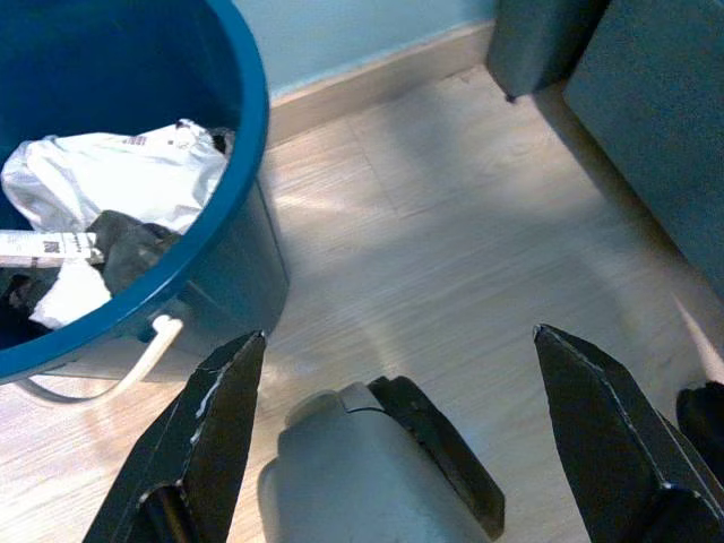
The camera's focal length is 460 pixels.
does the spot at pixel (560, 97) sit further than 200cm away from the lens nope
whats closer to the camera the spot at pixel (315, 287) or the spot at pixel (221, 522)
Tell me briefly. The spot at pixel (221, 522) is closer.
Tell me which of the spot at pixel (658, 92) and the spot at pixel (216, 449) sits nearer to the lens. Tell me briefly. That would be the spot at pixel (216, 449).
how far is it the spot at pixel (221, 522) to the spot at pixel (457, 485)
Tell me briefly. It comes to 13.3cm.
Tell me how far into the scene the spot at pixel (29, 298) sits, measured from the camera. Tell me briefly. Its depth is about 40.9cm.
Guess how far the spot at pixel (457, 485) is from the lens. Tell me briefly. Around 19.0cm.
